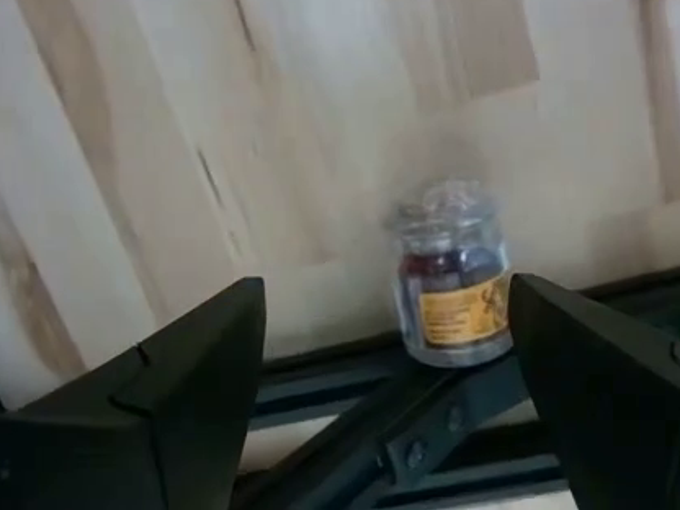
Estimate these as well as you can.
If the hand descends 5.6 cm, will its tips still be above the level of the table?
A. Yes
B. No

A.

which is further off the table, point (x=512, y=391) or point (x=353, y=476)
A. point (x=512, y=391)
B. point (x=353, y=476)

B.

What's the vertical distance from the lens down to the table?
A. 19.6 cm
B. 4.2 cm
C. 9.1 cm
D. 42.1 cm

A.

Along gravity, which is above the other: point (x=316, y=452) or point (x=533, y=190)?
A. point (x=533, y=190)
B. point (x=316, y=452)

B.

